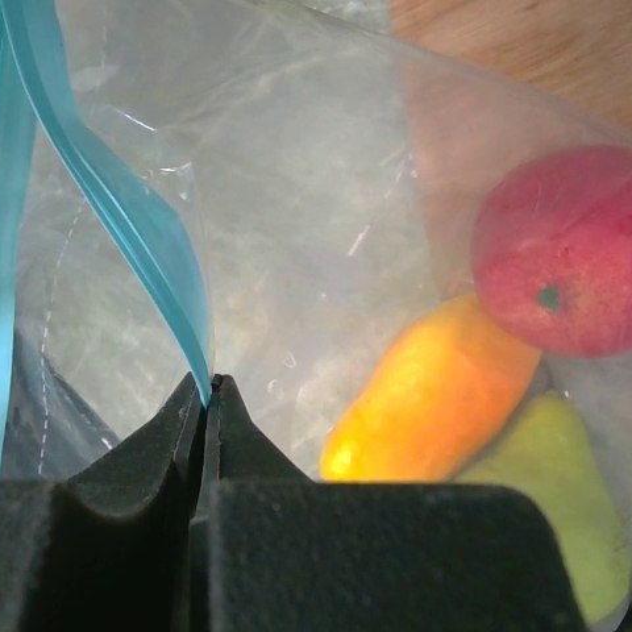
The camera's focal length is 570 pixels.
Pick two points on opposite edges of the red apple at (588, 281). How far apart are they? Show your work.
Physical size ≈ 9.2 cm
Edge pixels: (588, 146), (588, 356)
Apparent size = 356 - 146 = 210 px
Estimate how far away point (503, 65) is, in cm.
27.6
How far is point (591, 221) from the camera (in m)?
0.227
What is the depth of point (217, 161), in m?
0.379
